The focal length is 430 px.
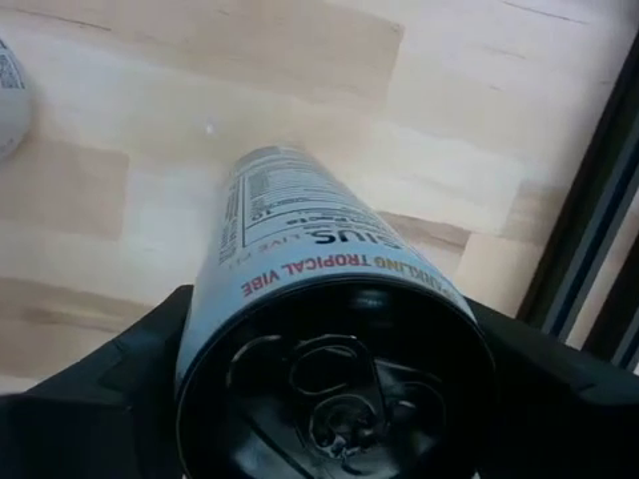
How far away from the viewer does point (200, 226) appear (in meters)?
0.214

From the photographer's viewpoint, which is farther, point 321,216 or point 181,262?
point 181,262

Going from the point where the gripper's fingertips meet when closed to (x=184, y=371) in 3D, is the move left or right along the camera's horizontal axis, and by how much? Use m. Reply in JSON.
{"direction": "left", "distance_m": 0.023}

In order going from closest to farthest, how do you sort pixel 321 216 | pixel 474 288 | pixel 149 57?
pixel 321 216
pixel 149 57
pixel 474 288

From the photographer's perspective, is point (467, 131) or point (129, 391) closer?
point (129, 391)

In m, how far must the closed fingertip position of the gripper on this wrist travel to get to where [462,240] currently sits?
0.152

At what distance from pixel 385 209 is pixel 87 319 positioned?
0.166 m

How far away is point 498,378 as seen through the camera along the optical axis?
0.078 metres

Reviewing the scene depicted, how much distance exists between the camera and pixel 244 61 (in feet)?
0.635

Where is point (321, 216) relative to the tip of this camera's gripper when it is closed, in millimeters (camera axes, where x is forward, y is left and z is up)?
(-25, 3, 22)

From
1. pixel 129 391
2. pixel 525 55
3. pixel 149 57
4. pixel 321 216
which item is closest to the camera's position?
pixel 129 391

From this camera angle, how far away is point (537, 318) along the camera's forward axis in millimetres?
254

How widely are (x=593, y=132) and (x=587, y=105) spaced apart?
15mm

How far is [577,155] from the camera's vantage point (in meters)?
0.235

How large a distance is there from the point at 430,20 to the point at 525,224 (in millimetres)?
119

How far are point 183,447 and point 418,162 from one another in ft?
0.611

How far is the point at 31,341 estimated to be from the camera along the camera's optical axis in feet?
0.711

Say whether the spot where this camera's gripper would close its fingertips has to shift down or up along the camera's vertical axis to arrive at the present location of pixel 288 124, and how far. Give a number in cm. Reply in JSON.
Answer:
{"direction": "up", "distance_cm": 7.2}

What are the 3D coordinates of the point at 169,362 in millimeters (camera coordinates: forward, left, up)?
(72, 26, -21)

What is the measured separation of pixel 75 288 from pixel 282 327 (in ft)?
0.622

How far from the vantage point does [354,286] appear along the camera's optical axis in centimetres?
6.5

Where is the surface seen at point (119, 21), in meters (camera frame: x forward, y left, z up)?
(0.179, 0.087, 0.094)

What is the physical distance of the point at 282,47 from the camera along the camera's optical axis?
194 millimetres

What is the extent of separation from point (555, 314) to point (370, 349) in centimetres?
21.9

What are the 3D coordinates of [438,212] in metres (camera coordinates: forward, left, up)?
(0.233, -0.063, 0.015)

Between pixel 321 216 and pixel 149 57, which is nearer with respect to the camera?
pixel 321 216

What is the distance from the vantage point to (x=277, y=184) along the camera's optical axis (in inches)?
4.47
